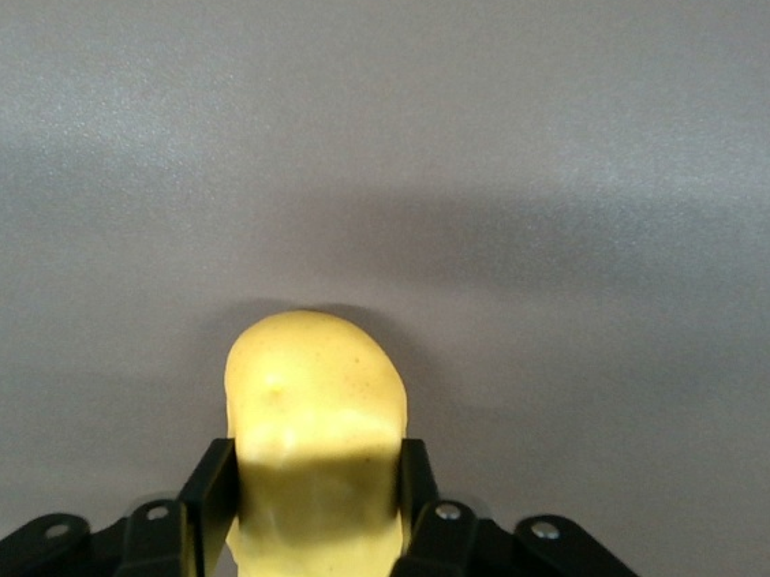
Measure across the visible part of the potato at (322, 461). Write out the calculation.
True span ≈ 4.5 cm
Edges: (238, 463), (399, 460)
Span in pixels = √((399 - 238)² + (463 - 460)²) = 161 px
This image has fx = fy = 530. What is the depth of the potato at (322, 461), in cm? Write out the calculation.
Distance = focal length × true span / span in pixels = 530 × 4.5 / 161 = 14.8 cm
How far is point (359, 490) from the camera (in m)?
0.144
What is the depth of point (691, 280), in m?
0.172
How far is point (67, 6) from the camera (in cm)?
16.0
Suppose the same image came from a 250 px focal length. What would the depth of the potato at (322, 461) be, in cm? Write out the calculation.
Distance = focal length × true span / span in pixels = 250 × 4.5 / 161 = 7.0 cm
